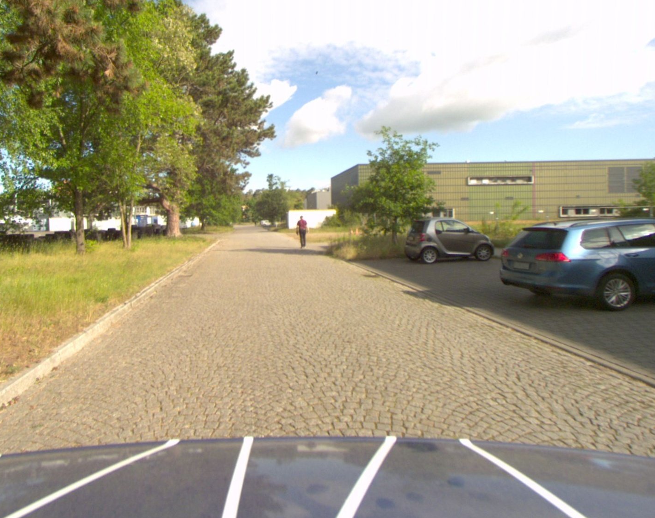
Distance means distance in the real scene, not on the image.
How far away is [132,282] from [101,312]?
2.75 metres

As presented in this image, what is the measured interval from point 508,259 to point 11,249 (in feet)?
54.7

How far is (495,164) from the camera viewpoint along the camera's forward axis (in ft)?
246

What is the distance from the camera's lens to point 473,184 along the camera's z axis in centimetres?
7455

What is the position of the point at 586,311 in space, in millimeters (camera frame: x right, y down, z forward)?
(4398, 868, 8524)

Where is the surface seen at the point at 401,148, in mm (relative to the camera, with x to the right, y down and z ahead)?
(3062, -4957, 19348)

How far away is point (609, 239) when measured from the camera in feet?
26.2

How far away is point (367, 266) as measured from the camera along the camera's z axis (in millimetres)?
15922

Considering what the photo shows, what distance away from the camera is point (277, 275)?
1275cm

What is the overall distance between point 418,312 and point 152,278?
675 cm

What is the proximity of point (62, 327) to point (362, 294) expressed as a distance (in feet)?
20.2

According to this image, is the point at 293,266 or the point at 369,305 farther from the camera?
the point at 293,266

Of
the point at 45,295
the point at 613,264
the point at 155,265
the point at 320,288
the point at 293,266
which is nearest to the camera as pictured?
the point at 45,295

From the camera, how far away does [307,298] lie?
9210 millimetres

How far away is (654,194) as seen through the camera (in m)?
60.4

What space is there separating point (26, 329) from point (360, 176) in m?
68.0

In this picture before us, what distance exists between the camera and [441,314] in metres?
8.21

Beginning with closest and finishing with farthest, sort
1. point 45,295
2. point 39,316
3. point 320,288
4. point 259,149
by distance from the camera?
point 39,316 → point 45,295 → point 320,288 → point 259,149

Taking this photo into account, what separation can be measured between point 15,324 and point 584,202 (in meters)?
86.8

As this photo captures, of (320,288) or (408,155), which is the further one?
(408,155)

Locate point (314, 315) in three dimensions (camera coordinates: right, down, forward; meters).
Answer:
(-0.31, 0.97, 7.51)

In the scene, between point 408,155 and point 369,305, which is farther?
point 408,155

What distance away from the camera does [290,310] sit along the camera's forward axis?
786 cm
